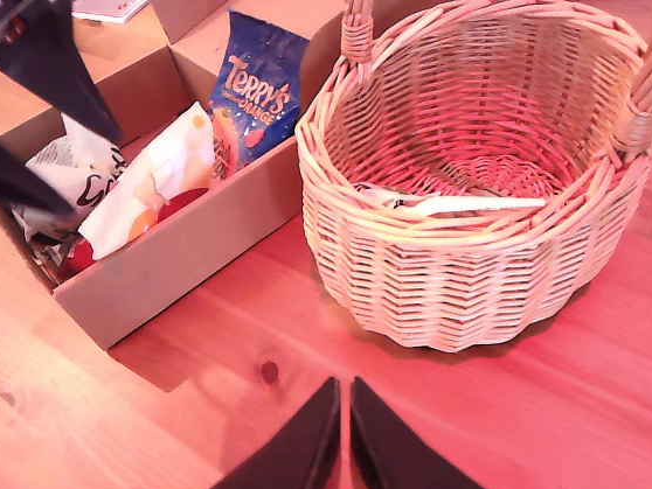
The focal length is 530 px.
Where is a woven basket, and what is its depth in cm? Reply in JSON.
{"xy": [480, 98], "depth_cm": 38.5}
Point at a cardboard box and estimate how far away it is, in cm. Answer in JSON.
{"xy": [111, 298], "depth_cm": 34.1}
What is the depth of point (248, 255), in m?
0.405
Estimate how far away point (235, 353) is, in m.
0.356
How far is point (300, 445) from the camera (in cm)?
9.5
